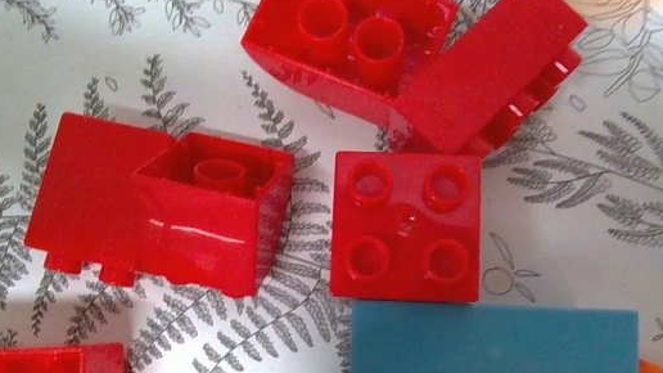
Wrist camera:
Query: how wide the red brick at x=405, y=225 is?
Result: 1.2 in
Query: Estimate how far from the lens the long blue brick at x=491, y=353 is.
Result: 4.3 in
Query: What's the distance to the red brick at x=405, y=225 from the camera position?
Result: 4.1 in
